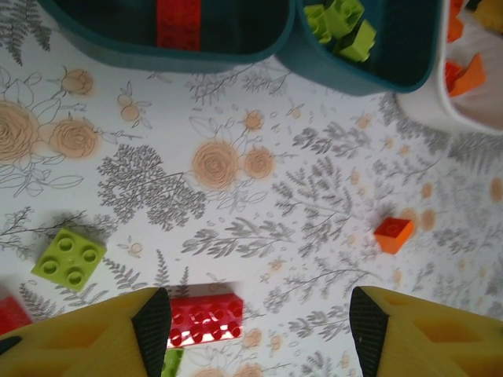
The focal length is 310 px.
Input: For the orange brick at <394, 232> to have a larger x coordinate than the green lego at <68, 262>, which way must the x-axis increase across the image: left or right?
[1] right [2] left
Output: 1
Input: If a divider were set up midway between the green lego at <68, 262> and the orange brick at <394, 232>, which compartment would the orange brick at <394, 232> end up in, from the camera's view: left or right?
[1] left [2] right
Output: 2
Input: Suppose the orange brick at <394, 232> were placed in the green lego at <68, 262>'s spot. Would it appear smaller in the camera image than it does now?
[1] no [2] yes
Output: 1
